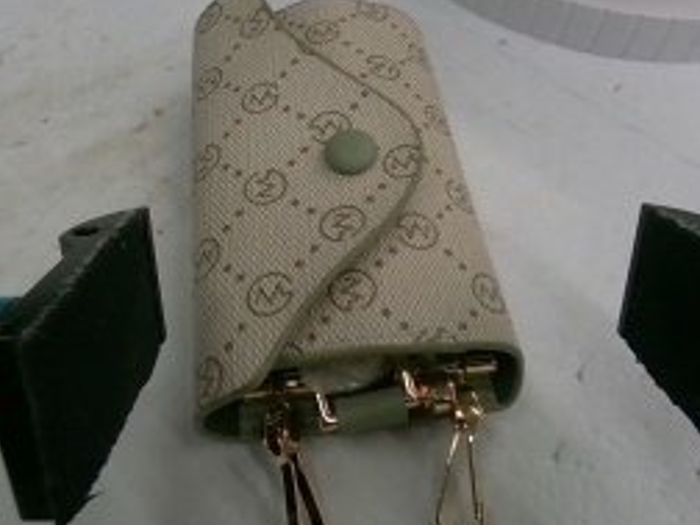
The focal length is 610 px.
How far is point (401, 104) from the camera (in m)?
0.135
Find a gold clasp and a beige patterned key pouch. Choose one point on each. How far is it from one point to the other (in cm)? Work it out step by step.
Gold clasp: pixel (465, 401), depth: about 11.3 cm
Beige patterned key pouch: pixel (359, 337), depth: about 10.2 cm
Gap across the image: about 2.4 cm
Depth gap = 11.3 - 10.2 = 1.1 cm
Distance = sqrt(gap across the image^2 + depth gap^2) = sqrt(2.4^2 + 1.1^2) = 2.6 cm
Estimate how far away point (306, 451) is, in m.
0.115
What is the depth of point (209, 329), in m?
0.103
